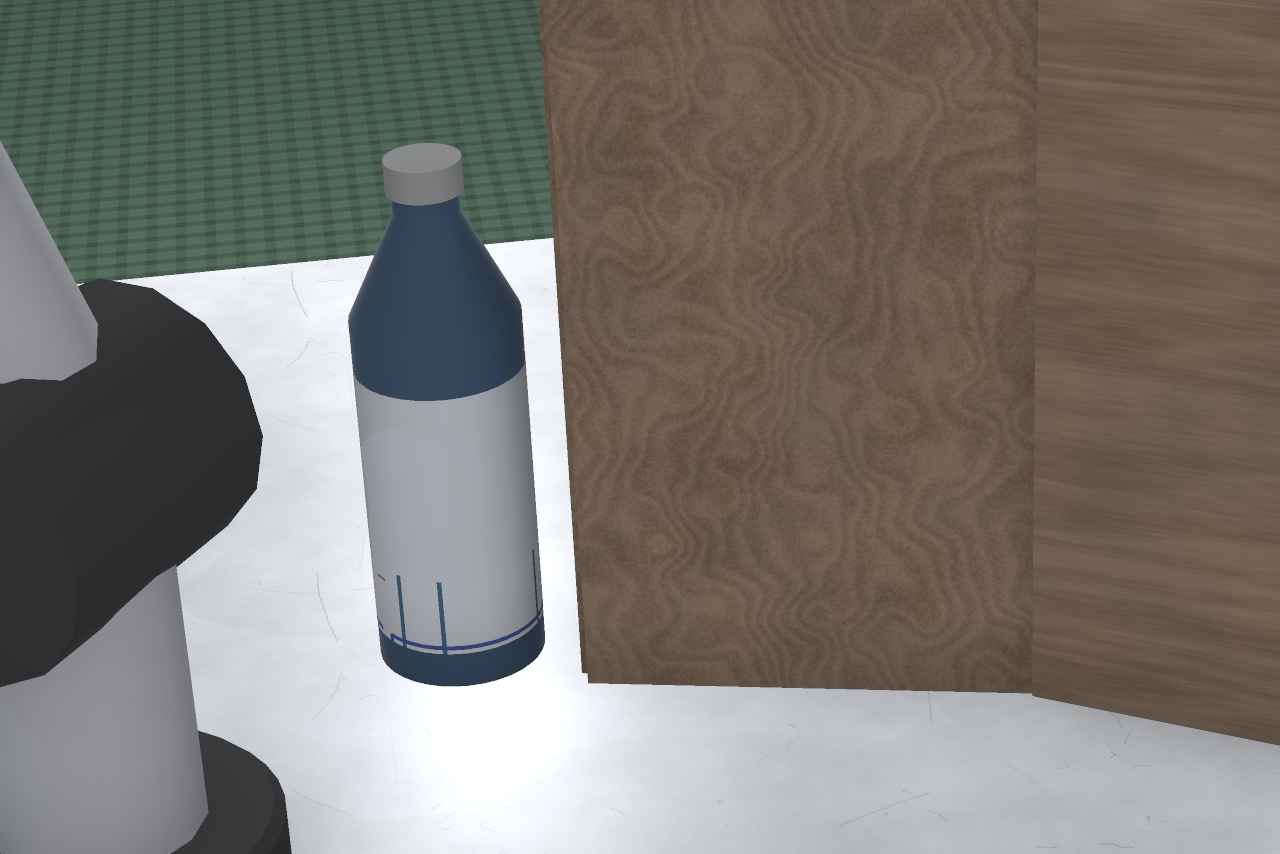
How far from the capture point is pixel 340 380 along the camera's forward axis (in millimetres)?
1514

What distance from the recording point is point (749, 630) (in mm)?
1237

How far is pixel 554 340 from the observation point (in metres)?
1.542

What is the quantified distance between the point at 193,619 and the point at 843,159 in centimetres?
35.9

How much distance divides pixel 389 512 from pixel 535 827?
144mm

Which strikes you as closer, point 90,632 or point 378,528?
point 90,632

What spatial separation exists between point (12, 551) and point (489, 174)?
254.9 centimetres

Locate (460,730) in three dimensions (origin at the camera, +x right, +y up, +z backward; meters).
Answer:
(-0.070, -0.118, -1.231)

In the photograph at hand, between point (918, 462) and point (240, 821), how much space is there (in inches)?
11.27

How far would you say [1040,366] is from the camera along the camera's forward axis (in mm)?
1163

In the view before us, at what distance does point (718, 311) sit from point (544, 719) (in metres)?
0.180

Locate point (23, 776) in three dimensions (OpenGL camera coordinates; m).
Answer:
(-0.209, -0.119, -1.078)

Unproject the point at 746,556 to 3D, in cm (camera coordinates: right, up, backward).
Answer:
(4.1, -5.0, -122.2)

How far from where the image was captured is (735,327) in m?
1.178

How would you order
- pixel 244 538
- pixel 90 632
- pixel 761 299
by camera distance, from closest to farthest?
pixel 90 632
pixel 761 299
pixel 244 538

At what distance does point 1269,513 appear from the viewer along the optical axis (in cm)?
114.8

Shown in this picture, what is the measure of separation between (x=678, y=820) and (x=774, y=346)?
179 mm

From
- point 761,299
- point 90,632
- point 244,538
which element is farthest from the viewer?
point 244,538

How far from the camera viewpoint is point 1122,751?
119.5cm

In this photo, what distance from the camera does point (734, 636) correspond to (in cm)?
123.9

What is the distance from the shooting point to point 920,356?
1174 millimetres

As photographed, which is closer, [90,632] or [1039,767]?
[90,632]

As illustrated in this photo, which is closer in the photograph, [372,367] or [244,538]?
[372,367]
